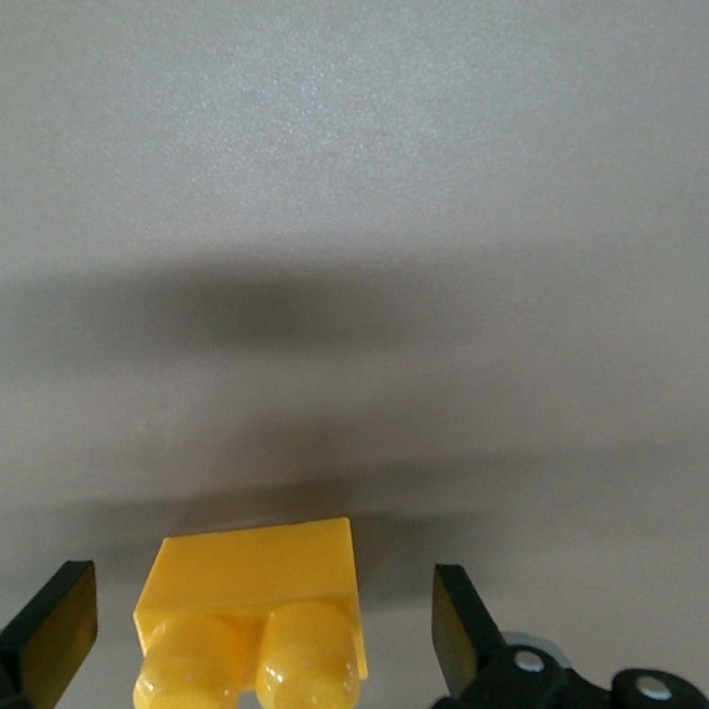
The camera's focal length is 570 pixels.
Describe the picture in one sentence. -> A yellow toy block with rounded studs sits between two black gripper fingers at the bottom of the view, against a plain grey surface with soft shadows.
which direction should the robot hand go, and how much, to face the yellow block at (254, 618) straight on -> 0.3 centimeters to the left / 0.7 centimeters down
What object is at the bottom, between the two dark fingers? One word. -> Block
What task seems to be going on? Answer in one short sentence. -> A gripper seems to be lined up to grasp a yellow toy block.
